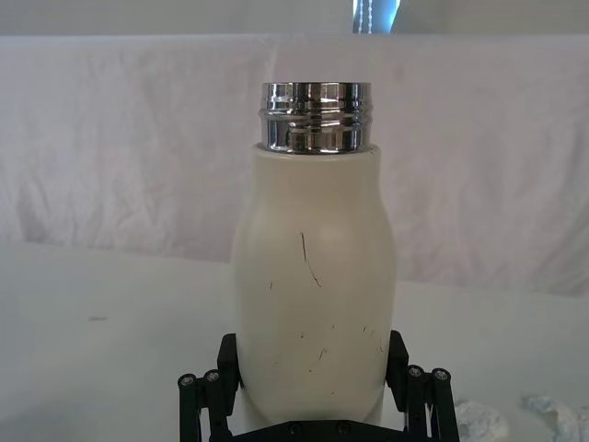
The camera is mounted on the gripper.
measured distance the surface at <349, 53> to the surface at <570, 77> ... 26.9 centimetres
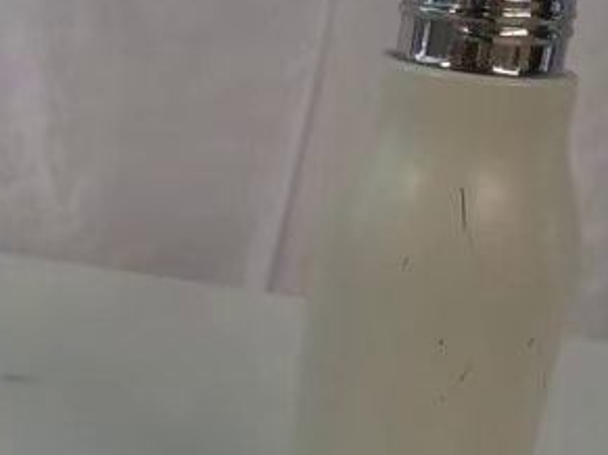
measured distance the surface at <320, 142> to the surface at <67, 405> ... 27.3 centimetres
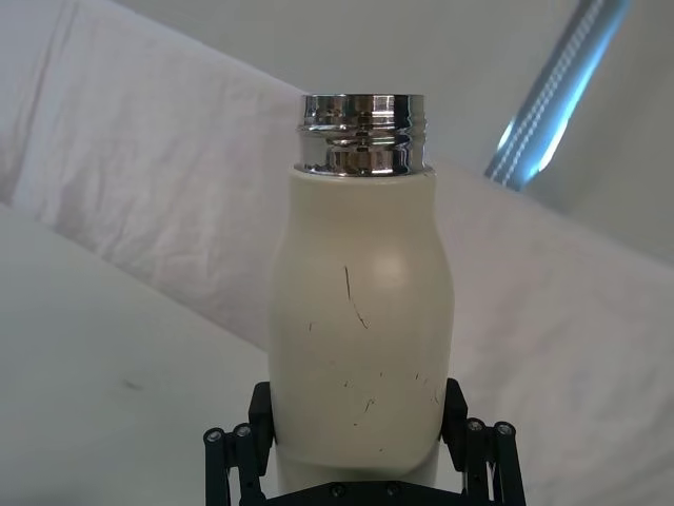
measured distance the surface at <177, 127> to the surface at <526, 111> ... 54.7 centimetres
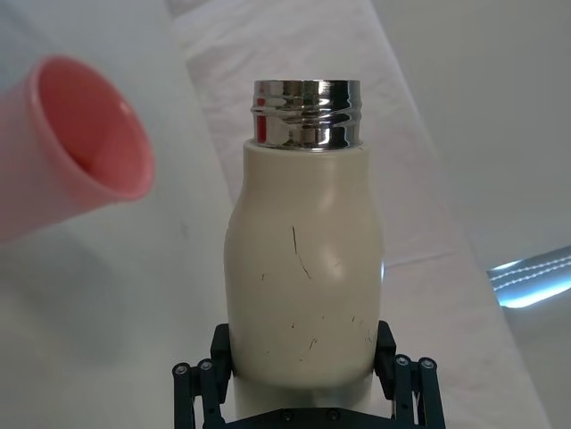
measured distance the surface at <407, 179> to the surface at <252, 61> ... 32.6 centimetres
